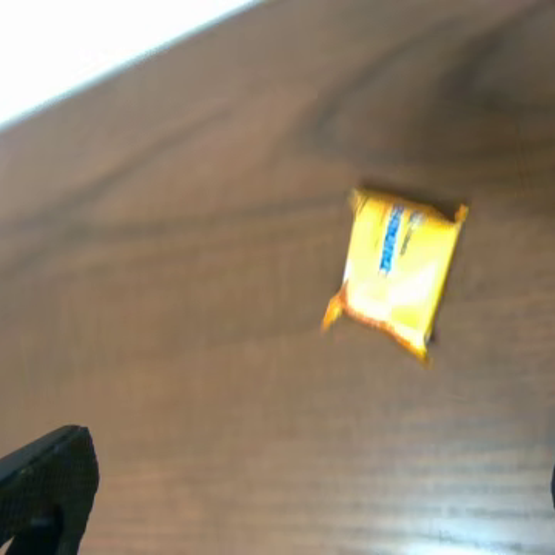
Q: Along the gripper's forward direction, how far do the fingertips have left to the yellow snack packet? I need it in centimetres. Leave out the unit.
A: 14.9
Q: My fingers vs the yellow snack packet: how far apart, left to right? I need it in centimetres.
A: right by 3.9
